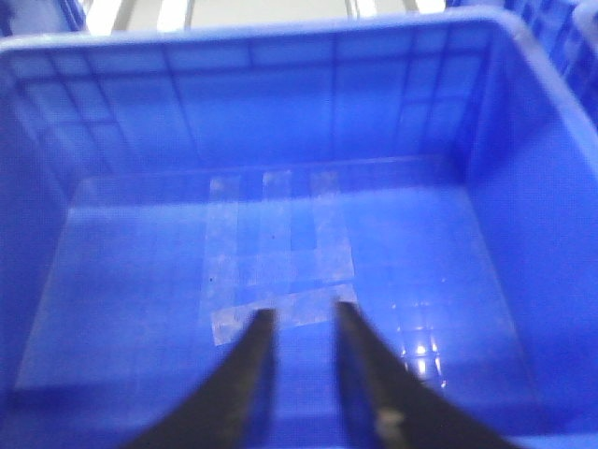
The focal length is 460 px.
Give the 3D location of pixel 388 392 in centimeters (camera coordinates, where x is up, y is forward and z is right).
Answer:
(-2.9, 7.5, 1.5)

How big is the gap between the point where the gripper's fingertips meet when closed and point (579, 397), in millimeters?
262

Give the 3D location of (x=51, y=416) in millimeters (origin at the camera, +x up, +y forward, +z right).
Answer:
(-150, 345, -181)

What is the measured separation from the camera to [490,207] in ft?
1.343

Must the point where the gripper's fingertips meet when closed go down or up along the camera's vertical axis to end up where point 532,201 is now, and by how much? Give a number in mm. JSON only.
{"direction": "up", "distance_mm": 41}

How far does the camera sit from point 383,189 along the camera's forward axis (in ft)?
1.531

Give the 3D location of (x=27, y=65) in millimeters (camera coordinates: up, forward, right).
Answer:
(121, 378, -219)

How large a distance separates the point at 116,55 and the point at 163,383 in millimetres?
262

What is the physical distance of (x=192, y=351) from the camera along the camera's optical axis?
371 mm

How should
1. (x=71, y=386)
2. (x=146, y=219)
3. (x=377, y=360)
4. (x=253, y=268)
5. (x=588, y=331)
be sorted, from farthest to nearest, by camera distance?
(x=146, y=219) → (x=253, y=268) → (x=71, y=386) → (x=588, y=331) → (x=377, y=360)

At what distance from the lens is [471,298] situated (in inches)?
15.27

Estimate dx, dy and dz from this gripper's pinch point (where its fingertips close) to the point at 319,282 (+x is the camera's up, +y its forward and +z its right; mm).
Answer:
(-28, 289, 17)

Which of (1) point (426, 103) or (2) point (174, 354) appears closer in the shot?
(2) point (174, 354)

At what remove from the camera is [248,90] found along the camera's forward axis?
1.325 ft

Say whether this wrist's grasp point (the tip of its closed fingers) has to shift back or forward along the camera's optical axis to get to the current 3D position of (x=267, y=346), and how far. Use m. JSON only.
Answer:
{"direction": "back", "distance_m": 0.025}

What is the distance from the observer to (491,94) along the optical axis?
0.391 meters

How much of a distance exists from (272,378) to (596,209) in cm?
25.0

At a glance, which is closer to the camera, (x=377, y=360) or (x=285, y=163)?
(x=377, y=360)

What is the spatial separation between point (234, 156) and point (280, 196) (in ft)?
0.209

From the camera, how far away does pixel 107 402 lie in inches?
13.75

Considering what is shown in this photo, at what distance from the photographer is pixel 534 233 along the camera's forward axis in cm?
33.7

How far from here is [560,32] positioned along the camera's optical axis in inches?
15.50

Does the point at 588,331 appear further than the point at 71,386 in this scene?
No

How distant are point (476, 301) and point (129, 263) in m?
0.308

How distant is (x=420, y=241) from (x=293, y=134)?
0.518ft

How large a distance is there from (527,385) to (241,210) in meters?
0.285

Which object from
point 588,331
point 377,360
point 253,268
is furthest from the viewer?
point 253,268
